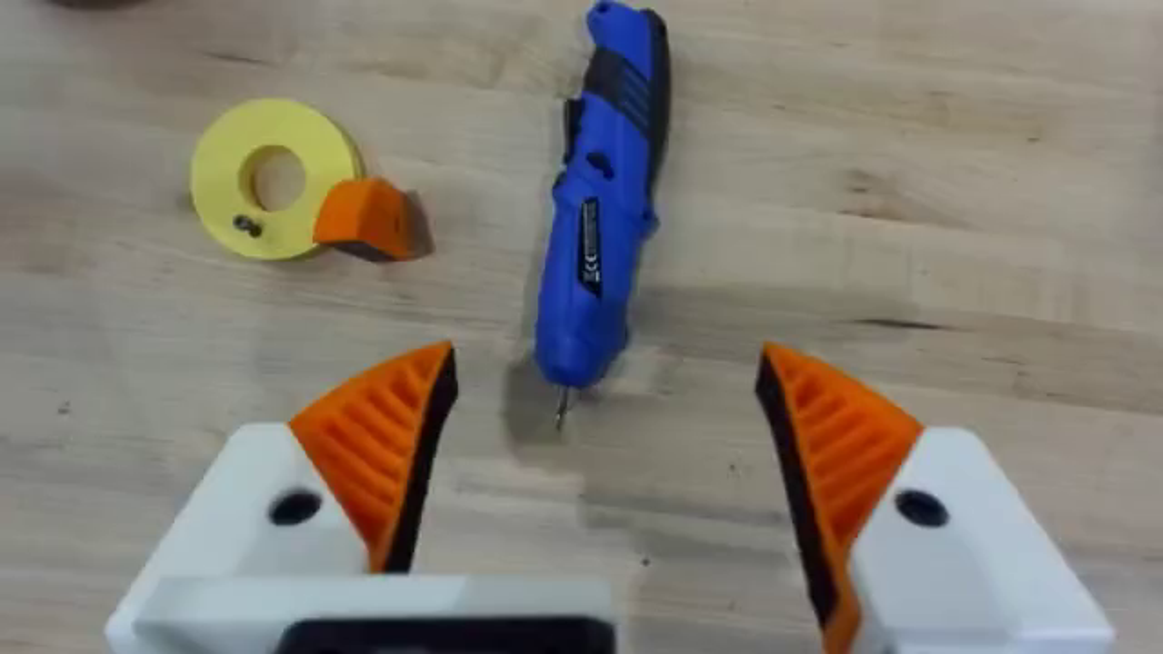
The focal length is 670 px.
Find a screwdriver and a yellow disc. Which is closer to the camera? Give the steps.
Screwdriver: at (600, 200), depth ≈ 33.7 cm
Yellow disc: at (273, 177), depth ≈ 37.3 cm
Depths: 33.7 < 37.3
Answer: screwdriver
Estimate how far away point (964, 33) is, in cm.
38.4
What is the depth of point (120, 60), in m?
0.38
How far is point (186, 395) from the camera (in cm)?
37.3
